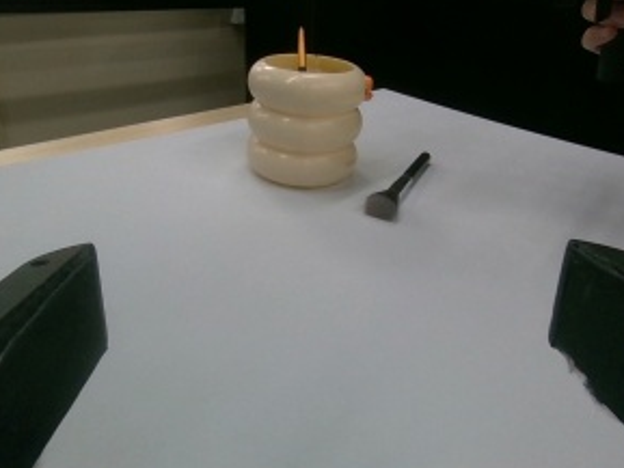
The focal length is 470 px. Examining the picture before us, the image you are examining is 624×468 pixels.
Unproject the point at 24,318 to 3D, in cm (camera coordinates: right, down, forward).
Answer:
(-3.9, 1.2, 6.1)

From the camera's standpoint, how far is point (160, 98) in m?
1.680

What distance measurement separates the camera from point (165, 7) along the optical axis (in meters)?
1.161

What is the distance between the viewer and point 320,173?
40.3 cm

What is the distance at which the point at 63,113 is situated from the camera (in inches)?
57.11

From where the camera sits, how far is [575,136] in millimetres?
907

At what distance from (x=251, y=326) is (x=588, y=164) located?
0.454m

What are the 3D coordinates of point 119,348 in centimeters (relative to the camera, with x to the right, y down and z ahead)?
(-9.8, 5.8, 23.3)

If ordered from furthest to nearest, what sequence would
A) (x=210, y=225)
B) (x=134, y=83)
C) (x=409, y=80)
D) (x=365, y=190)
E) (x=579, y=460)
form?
(x=134, y=83)
(x=409, y=80)
(x=365, y=190)
(x=210, y=225)
(x=579, y=460)

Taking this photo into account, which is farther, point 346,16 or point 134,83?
point 134,83

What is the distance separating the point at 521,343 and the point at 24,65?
5.003 feet

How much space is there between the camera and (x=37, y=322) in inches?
2.50

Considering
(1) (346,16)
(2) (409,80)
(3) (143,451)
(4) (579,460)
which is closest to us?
(3) (143,451)

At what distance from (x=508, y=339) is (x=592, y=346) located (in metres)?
0.198

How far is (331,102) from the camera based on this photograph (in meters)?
0.372

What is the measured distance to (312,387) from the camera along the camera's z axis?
0.226m

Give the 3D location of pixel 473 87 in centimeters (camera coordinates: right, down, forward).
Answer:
(35.2, -32.2, 104.4)

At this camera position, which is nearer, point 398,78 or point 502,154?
point 502,154

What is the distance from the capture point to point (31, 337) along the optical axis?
62 mm

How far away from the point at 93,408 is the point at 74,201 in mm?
205

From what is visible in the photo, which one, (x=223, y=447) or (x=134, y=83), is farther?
(x=134, y=83)

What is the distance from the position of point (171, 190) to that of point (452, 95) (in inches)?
34.80

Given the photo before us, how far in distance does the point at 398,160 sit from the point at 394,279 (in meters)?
0.216
